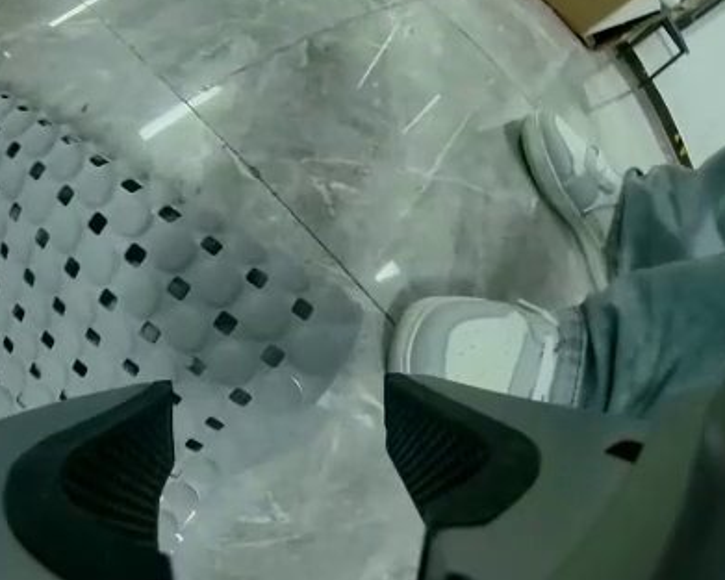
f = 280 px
Of point <234, 345> and point <266, 210>, the one in front from the camera's view is point <234, 345>.
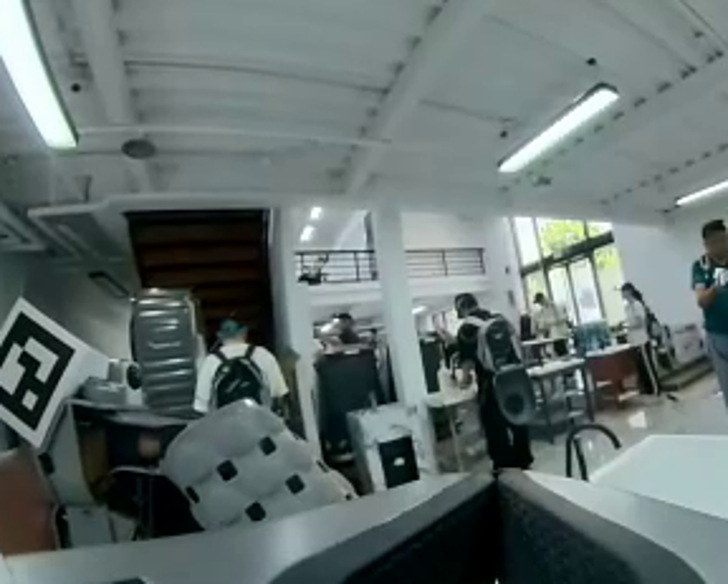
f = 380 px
Of point <714, 309> and point <701, 398>, the one in front from the camera's view is point <714, 309>.
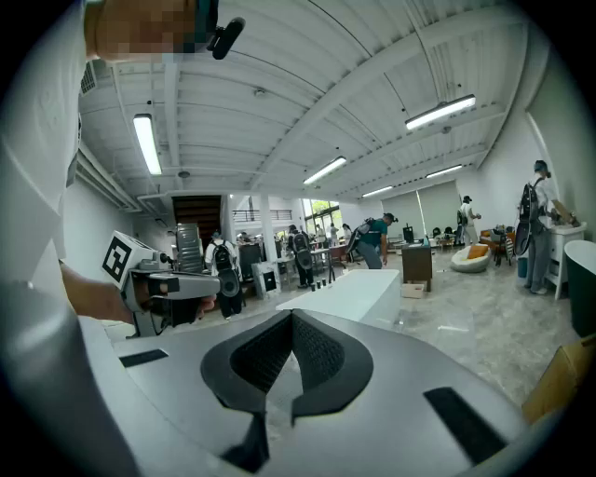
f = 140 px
Of point <196, 159> and point <199, 289>, the one in front from the camera's view is point <199, 289>.
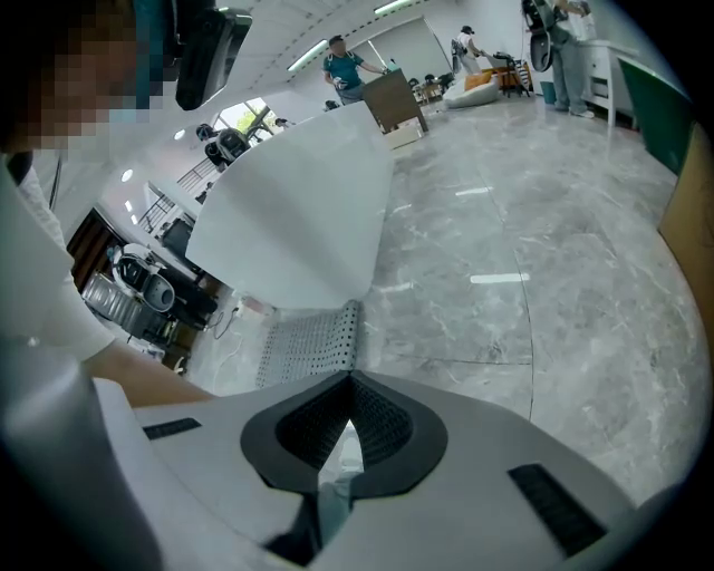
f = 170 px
Of point <375, 223> and point <423, 375>, the one in front from the camera's view is point <423, 375>.
